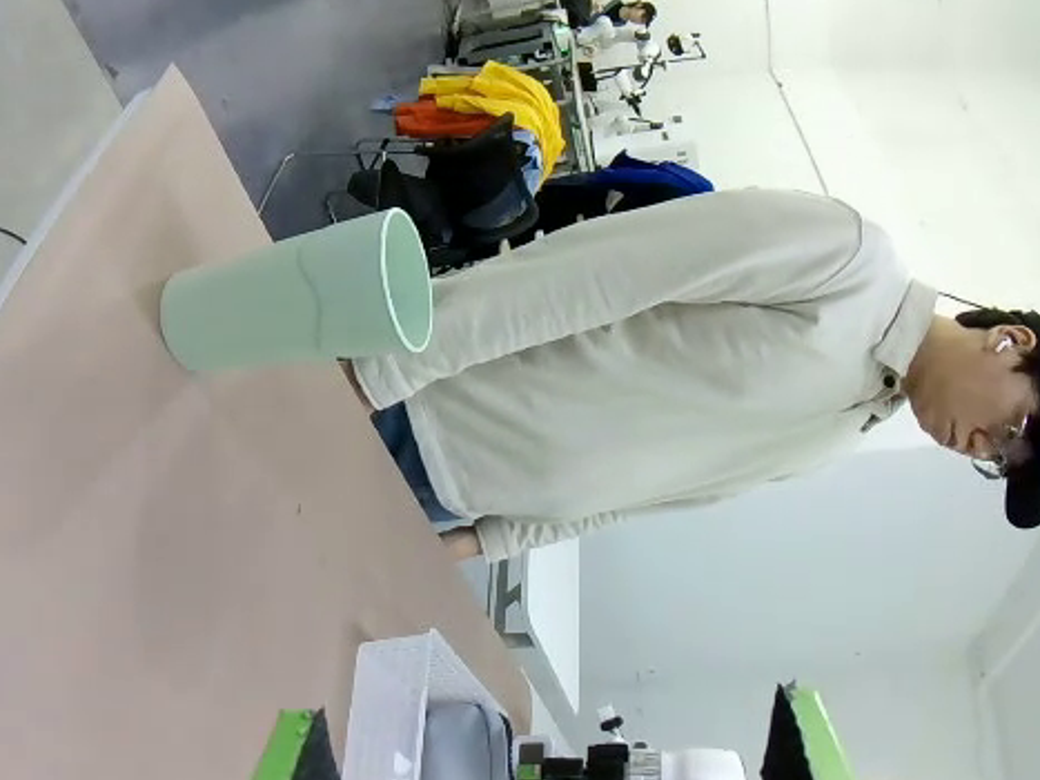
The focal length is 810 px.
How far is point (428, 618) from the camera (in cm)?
90.9
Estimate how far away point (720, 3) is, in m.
4.489
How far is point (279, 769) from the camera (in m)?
0.112
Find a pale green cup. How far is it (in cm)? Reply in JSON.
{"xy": [339, 290], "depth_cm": 43.3}
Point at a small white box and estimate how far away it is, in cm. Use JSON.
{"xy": [404, 671], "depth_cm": 69.9}
